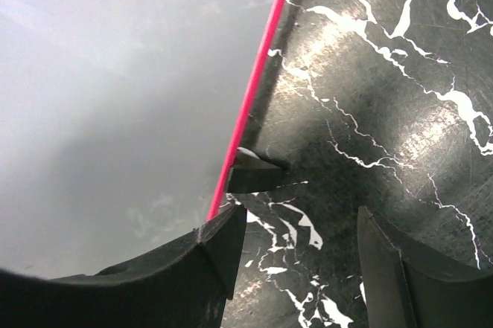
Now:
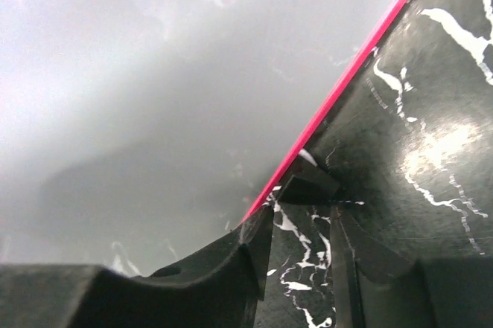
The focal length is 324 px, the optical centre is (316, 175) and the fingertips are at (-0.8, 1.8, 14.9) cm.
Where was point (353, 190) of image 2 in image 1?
[296, 172]
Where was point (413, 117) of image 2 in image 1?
[326, 98]
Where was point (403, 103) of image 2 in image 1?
[314, 88]
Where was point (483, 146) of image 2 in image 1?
[390, 107]
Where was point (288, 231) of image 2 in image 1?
[253, 223]
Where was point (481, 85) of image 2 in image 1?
[373, 56]
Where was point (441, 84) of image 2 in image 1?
[340, 64]
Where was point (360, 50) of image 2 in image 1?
[258, 53]
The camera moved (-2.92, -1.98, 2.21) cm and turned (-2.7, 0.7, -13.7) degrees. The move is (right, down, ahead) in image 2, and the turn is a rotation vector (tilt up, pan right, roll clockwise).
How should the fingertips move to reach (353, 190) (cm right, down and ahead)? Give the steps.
Match in image 1: (296, 172)
Lens distortion: small
With the camera's turn undone = (296, 172) rotated by (2.7, -0.7, 13.7) degrees = (295, 152)
Shift in x = 295 − 353 = -58 px
Pixels from centre = 295 − 316 = -21 px
Depth = (focal length × move right − pixels from centre × move ahead) / shift = (324 × (-2.92) − (-21) × 2.21) / (-58) = (-946.08 − (-46.41)) / (-58) = -899.67 / (-58) = 15.5 cm
Right of the camera = (x − centre x) × depth / focal length = (353 − 316) × 15.5 / 324 = 1.8 cm
Down from the camera = (y − centre y) × depth / focal length = (190 − 175) × 15.5 / 324 = 0.7 cm
From the fingertips = (right, down, depth) − fingertips = (1.8, 0.7, 15.5) − (-0.8, 1.8, 14.9) = (2.6, -1.1, 0.6) cm
Between the fingers? maybe
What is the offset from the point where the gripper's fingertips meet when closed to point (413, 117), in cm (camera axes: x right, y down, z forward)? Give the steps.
Match in image 1: (326, 98)
Lens distortion: small
With the camera's turn undone = (326, 98) rotated by (2.7, -0.7, 13.7) degrees = (342, 86)
Shift in x = 342 − 413 = -71 px
Pixels from centre = 342 − 316 = 26 px
Depth = (focal length × move right − pixels from centre × move ahead) / shift = (324 × (-2.92) − 26 × 2.21) / (-71) = (-946.08 − 57.46) / (-71) = -1003.54 / (-71) = 14.1 cm
Right of the camera = (x − centre x) × depth / focal length = (413 − 316) × 14.1 / 324 = 4.2 cm
Down from the camera = (y − centre y) × depth / focal length = (117 − 175) × 14.1 / 324 = -2.5 cm
From the fingertips = (right, down, depth) − fingertips = (4.2, -2.5, 14.1) − (-0.8, 1.8, 14.9) = (5.0, -4.3, -0.8) cm
Between the fingers? no
